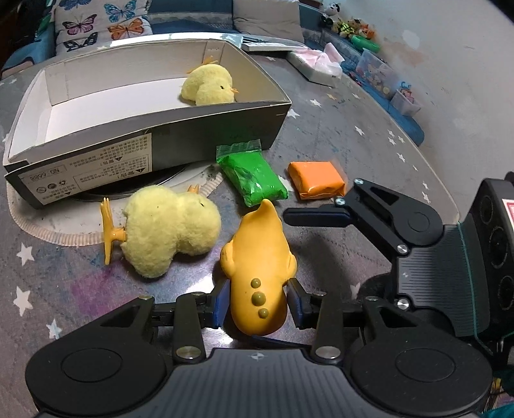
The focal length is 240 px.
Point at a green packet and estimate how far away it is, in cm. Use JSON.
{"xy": [243, 163], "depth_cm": 22.6}
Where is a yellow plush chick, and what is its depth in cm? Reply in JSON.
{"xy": [166, 222], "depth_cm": 14.8}
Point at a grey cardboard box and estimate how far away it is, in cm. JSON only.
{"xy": [100, 116], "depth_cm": 22.5}
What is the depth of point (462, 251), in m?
0.120
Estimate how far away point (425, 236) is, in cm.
14.0
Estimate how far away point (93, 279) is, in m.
0.155
